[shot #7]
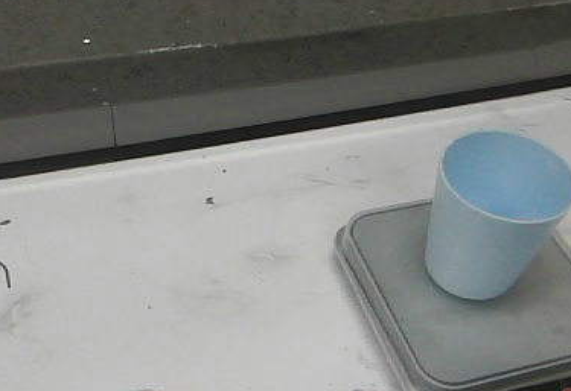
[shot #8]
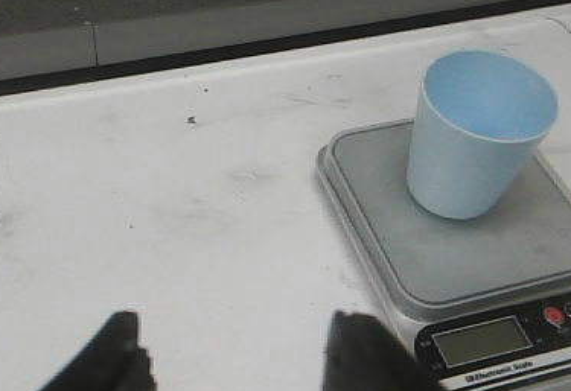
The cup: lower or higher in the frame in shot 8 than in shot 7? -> Higher
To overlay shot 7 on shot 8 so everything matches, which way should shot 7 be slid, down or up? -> Up
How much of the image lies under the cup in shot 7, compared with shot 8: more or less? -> Less
